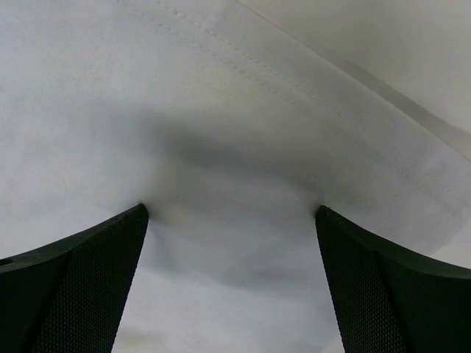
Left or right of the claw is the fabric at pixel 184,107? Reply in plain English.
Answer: The fabric at pixel 184,107 lies to the gripper's left.
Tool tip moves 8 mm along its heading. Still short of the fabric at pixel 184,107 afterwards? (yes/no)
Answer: Yes.
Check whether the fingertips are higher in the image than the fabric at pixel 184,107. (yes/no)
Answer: No.
